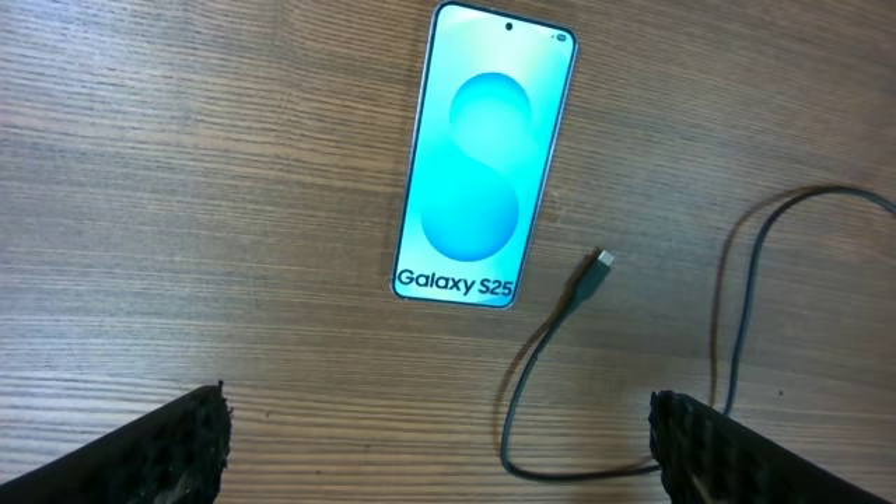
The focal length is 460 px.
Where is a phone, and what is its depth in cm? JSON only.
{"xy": [499, 55], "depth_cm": 21.2}
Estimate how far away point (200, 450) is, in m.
0.086
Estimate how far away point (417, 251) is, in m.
0.238
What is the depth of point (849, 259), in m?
0.300
